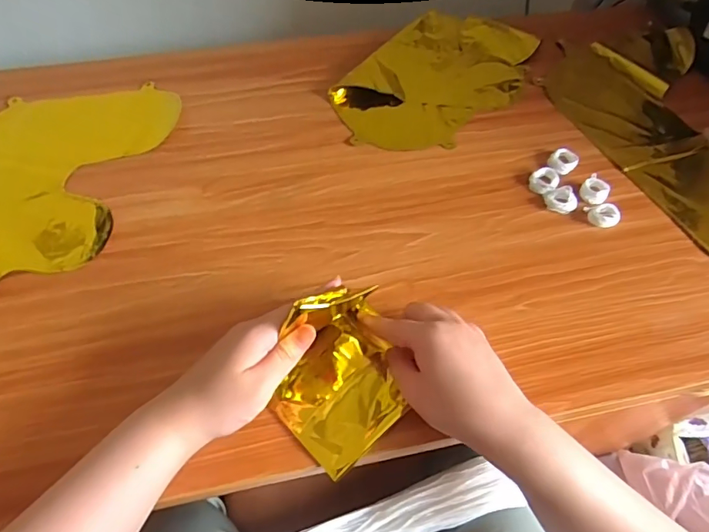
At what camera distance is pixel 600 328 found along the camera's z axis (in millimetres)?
419

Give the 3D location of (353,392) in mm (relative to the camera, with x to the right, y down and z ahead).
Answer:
(0, 102, 385)

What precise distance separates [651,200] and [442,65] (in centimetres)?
30.2

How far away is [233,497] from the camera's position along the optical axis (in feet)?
2.043

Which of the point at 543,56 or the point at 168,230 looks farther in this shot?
the point at 543,56

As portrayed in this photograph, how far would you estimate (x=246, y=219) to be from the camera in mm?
495

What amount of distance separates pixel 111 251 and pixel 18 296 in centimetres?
8.5

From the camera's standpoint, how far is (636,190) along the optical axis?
0.512m

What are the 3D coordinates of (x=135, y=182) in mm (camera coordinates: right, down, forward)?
(-233, -89, 521)

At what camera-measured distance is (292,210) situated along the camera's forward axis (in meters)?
0.502

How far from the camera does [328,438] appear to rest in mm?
368

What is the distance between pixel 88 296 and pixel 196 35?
0.621m

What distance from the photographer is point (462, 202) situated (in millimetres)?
503

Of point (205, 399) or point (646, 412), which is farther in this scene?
point (646, 412)

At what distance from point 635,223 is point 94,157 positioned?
585 mm

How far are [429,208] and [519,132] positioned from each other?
0.160 m

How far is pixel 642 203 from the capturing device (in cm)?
50.4

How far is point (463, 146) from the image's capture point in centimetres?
54.8

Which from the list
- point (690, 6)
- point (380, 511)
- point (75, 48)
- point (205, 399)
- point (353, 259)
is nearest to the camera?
point (205, 399)

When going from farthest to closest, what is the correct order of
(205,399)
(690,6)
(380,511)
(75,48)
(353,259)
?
(75,48)
(690,6)
(380,511)
(353,259)
(205,399)

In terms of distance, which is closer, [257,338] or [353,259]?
[257,338]

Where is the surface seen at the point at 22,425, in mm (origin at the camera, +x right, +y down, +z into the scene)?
(-261, 126, 380)

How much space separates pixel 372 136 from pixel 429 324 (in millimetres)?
285
